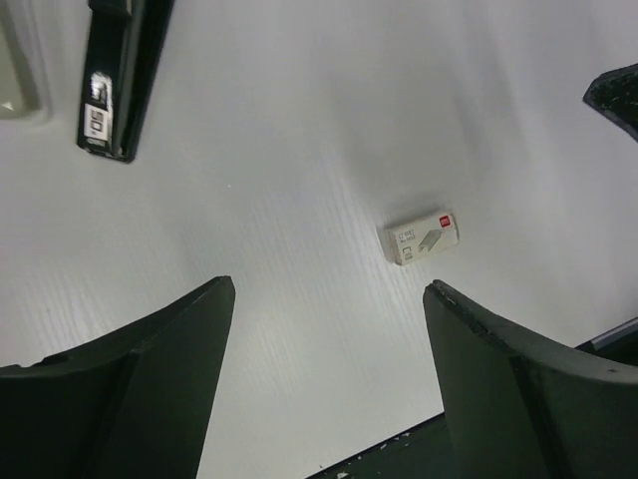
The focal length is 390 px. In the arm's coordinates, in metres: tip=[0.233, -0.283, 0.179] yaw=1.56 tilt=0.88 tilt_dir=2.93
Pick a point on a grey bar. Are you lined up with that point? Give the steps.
Grey bar: pixel (17, 60)
Spot straight below the gripper: (280, 261)
Gap right in the picture ≈ -0.166 m
Gap up in the picture ≈ 0.131 m
Picture right, in the arm's axes = (cos(yaw), sin(yaw)) = (cos(1.56), sin(1.56)) = (0.011, 1.000)
Picture up, in the arm's axes = (-sin(yaw), cos(yaw)) = (-1.000, 0.011)
Move = gap right × picture right + gap up × picture up = -0.166 × (0.011, 1.000) + 0.131 × (-1.000, 0.011) = (-0.133, -0.165) m
Goal = tip + move = (0.233, -0.283) + (-0.133, -0.165) = (0.100, -0.448) m
Distance to move = √((-0.133)² + (-0.165)²) = 0.212 m
Lined up (within 0.02 m)? 0.212 ≥ 0.02, so no
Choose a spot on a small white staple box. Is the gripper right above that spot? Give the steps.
Small white staple box: pixel (422, 237)
Spot straight below the gripper: (280, 261)
Gap right in the picture ≈ 0.114 m
Gap up in the picture ≈ 0.018 m
Picture right, in the arm's axes = (cos(yaw), sin(yaw)) = (cos(1.56), sin(1.56)) = (0.011, 1.000)
Picture up, in the arm's axes = (-sin(yaw), cos(yaw)) = (-1.000, 0.011)
Move = gap right × picture right + gap up × picture up = 0.114 × (0.011, 1.000) + 0.018 × (-1.000, 0.011) = (-0.017, 0.114) m
Goal = tip + move = (0.233, -0.283) + (-0.017, 0.114) = (0.216, -0.169) m
Distance to move = √((-0.017)² + 0.114²) = 0.115 m
Lined up (within 0.02 m)? 0.115 ≥ 0.02, so no
